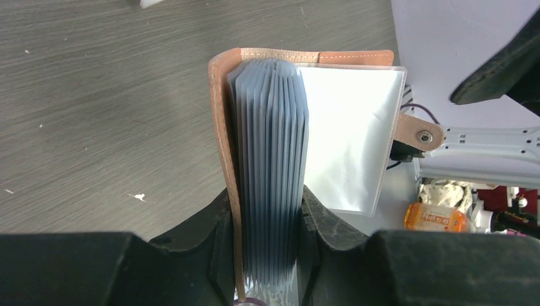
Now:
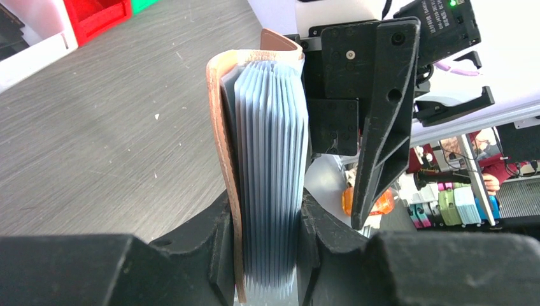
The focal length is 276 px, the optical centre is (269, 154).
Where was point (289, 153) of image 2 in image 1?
moved
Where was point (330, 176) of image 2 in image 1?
[403, 186]
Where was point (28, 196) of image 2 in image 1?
[142, 111]
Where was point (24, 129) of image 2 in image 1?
[154, 47]
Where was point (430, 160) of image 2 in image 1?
[522, 206]
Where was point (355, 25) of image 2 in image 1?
out of view
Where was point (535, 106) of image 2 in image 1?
out of view
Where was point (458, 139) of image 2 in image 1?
out of view
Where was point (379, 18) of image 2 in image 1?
out of view
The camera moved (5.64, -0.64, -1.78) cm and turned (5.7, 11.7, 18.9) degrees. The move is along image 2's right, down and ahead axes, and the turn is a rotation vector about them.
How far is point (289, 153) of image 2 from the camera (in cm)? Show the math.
In image 1: it moved, so can't triangulate
Estimated depth ≈ 9.3 cm
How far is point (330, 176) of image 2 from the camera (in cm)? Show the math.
In image 1: (403, 186)
Lens distortion: small
Corrected for the turn = (403, 186) rotated by (-5.7, -11.7, -18.9) degrees = (348, 177)
Parallax in x = 348 − 330 = 18 px
Pixels from centre = 348 − 269 = 79 px
Depth = (focal length × move right − pixels from centre × move ahead) / parallax = (276 × 5.64 − 79 × (-1.78)) / 18 = (1556.64 − (-140.62)) / 18 = 1697.26 / 18 = 94.3 cm
